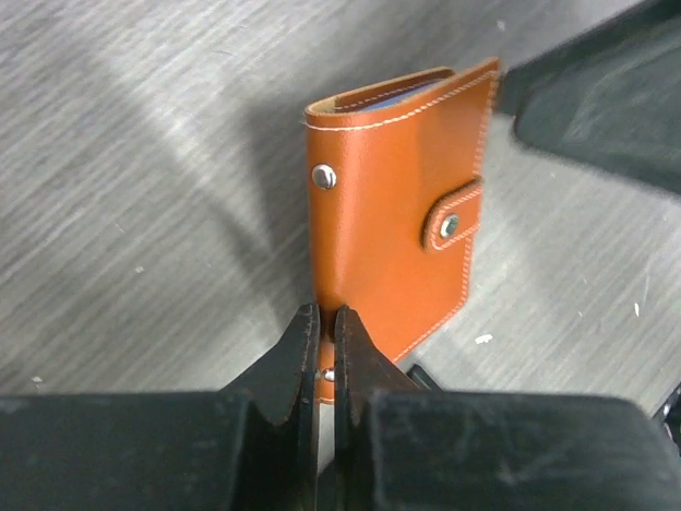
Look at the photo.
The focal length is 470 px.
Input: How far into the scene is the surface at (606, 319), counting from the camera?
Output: The camera is 27.3 cm from the surface at (606, 319).
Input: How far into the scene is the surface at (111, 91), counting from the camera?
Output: The camera is 13.2 cm from the surface at (111, 91).
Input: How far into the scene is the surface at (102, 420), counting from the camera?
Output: The camera is 3.3 cm from the surface at (102, 420).
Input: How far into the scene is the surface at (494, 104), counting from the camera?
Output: The camera is 16.4 cm from the surface at (494, 104).
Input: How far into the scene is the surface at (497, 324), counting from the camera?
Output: The camera is 23.0 cm from the surface at (497, 324).
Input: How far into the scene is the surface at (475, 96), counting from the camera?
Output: The camera is 14.6 cm from the surface at (475, 96).
